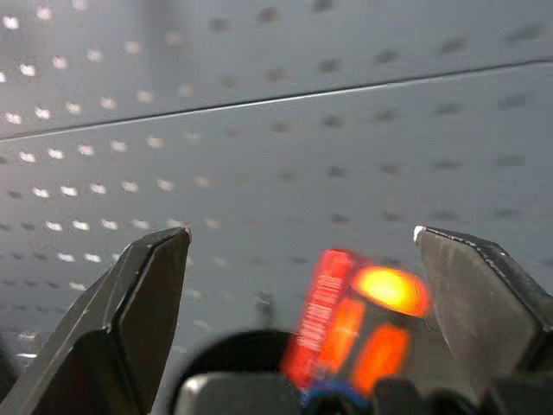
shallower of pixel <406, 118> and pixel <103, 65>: pixel <406, 118>
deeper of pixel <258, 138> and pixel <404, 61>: pixel <258, 138>
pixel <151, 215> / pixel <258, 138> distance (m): 0.105
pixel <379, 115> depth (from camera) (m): 0.187
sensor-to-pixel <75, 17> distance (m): 0.214
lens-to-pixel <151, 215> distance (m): 0.253
